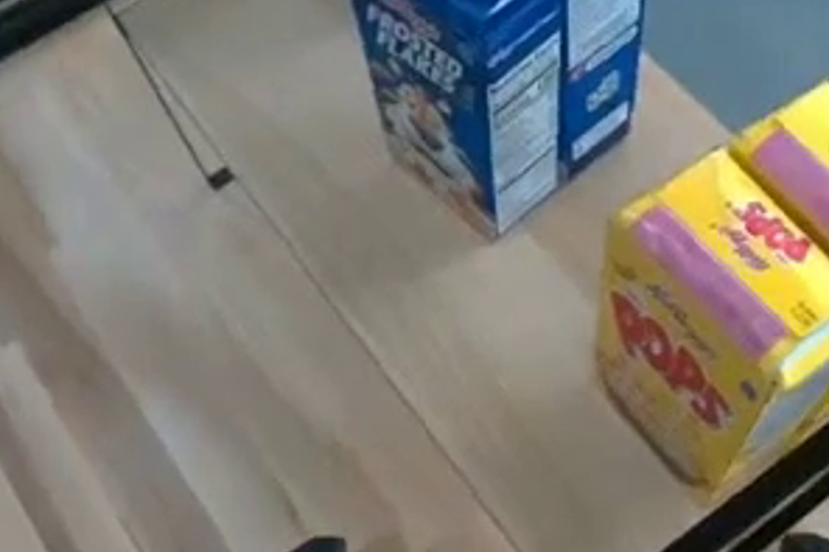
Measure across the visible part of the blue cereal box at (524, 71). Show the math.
Real size ≈ 10.9 cm
Endpoints: (371, 71), (637, 71)
Size in the image = 637 - 371 = 266 px
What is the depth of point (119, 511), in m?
0.532
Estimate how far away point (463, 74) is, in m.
0.321
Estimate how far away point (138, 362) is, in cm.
56.8
